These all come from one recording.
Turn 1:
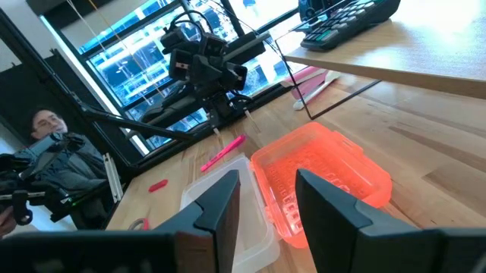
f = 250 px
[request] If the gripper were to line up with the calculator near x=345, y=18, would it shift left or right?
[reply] Right.
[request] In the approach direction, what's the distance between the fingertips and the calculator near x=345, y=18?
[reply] 11.3 inches.
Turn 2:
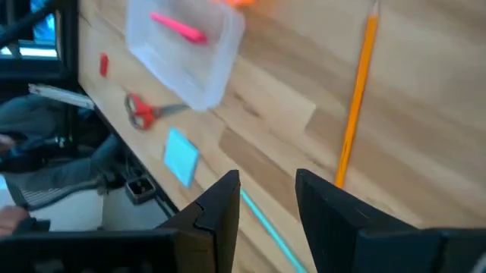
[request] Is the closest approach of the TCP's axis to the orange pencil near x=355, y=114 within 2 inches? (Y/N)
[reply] N
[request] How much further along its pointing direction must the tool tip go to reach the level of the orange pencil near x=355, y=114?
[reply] About 5.1 inches along the axis.
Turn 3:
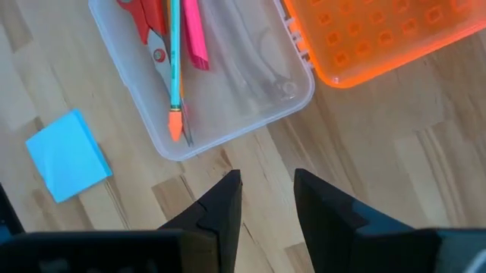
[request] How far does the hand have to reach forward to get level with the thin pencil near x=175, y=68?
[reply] 4.5 inches or so.
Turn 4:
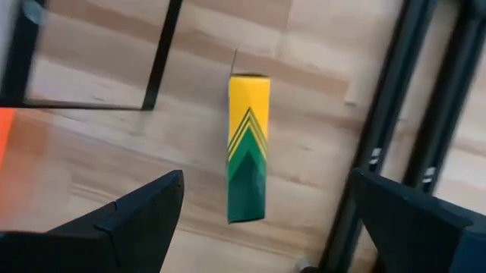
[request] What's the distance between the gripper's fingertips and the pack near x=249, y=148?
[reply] About 2.4 inches.
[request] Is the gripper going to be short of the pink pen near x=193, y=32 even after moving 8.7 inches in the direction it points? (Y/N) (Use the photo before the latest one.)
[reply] N
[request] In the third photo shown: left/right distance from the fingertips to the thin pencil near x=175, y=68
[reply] Estimate: 2.8 inches to the left.
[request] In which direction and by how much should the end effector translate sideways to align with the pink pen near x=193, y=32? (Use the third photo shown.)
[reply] Estimate: 2.2 inches to the left.
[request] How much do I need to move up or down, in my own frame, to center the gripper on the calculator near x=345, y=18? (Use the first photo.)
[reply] That's 3.7 inches up, gripper frame.
